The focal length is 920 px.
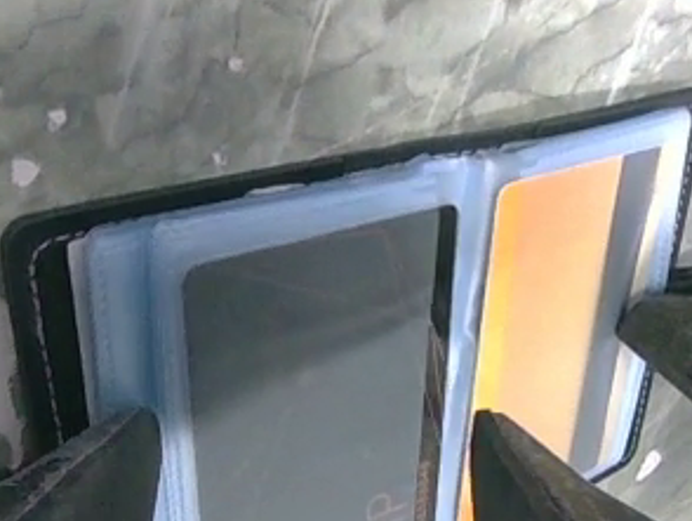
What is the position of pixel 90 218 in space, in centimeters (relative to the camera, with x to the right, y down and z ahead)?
(-3.8, -0.6, 13.8)

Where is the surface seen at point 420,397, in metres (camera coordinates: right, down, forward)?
(0.015, 0.027, 0.180)

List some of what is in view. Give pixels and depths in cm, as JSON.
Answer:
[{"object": "grey credit card", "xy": [302, 385], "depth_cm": 16.3}]

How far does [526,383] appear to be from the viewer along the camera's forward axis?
0.660 ft

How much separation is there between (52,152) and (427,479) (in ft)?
0.334

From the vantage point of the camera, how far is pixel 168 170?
0.144 m

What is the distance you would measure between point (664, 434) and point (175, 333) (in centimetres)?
17.4

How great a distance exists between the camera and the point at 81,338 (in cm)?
14.2

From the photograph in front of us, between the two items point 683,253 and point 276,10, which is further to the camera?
point 683,253

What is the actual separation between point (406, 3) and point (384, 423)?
7.7 cm

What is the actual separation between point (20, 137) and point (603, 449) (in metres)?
0.167

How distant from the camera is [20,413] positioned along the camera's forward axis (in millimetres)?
144

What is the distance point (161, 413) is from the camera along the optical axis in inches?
5.91

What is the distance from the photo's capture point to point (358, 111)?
6.33 inches

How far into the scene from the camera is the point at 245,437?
16.0cm

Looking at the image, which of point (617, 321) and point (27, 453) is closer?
point (27, 453)

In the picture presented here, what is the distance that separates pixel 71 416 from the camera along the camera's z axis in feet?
0.479

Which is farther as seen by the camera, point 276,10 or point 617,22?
point 617,22
